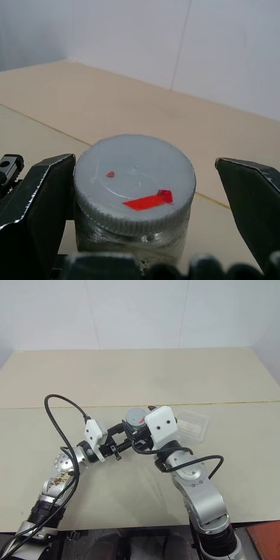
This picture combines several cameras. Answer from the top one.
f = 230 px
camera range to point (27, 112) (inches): 17
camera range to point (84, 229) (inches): 3
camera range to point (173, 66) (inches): 26
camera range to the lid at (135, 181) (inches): 3
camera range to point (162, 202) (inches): 3
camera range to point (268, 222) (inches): 3
